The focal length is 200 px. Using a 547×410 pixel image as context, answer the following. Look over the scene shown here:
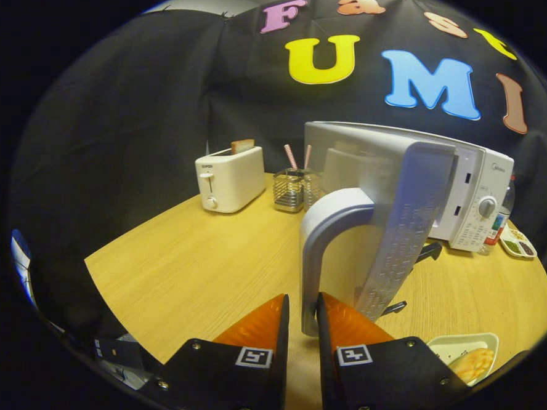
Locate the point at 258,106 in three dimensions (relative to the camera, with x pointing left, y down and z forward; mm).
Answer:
(81, -495, 791)

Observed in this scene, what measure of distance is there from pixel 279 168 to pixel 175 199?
52.0 cm

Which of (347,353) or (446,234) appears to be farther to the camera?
(446,234)

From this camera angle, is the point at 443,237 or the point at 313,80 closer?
the point at 443,237

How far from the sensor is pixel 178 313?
0.238 metres

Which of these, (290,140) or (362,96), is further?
(290,140)

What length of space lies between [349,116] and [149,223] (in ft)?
2.562

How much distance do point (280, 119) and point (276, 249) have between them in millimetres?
642

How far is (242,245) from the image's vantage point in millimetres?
400

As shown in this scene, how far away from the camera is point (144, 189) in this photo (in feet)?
2.421

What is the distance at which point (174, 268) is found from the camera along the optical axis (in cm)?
34.1

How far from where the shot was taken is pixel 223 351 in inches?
2.52

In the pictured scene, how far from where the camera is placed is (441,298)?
198mm

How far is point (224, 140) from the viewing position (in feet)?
3.069

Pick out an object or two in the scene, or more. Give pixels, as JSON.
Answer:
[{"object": "microwave door handle", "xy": [321, 245]}]

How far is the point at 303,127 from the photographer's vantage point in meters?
0.746

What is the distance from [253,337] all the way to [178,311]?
23.5cm

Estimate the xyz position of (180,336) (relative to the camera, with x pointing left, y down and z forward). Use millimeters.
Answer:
(140, 201, 198)
